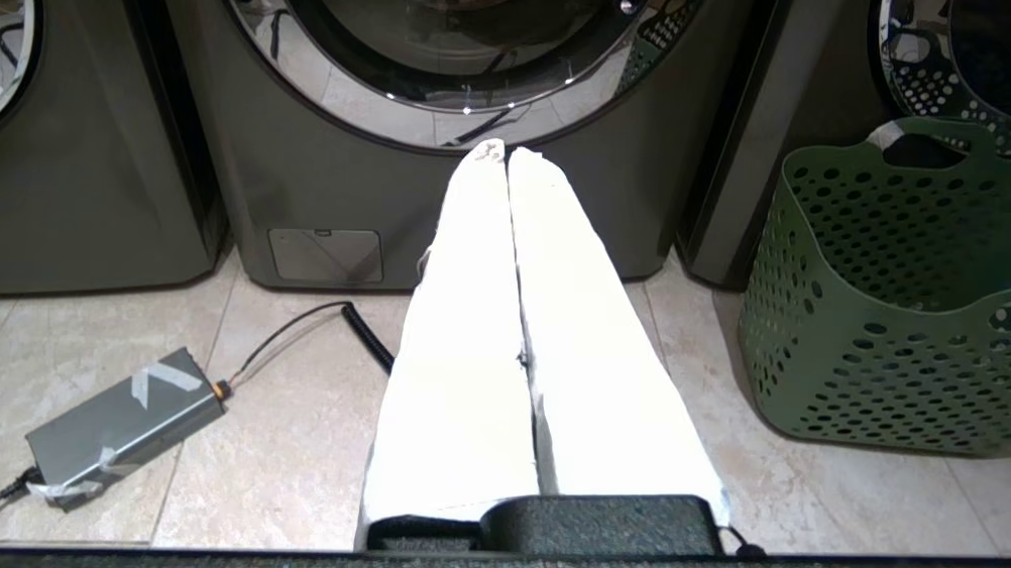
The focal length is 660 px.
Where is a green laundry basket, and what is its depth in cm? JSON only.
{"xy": [873, 364], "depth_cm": 70.6}
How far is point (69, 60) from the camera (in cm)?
75.8
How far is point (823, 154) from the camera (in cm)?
82.9
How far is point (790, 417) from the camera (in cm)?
82.9
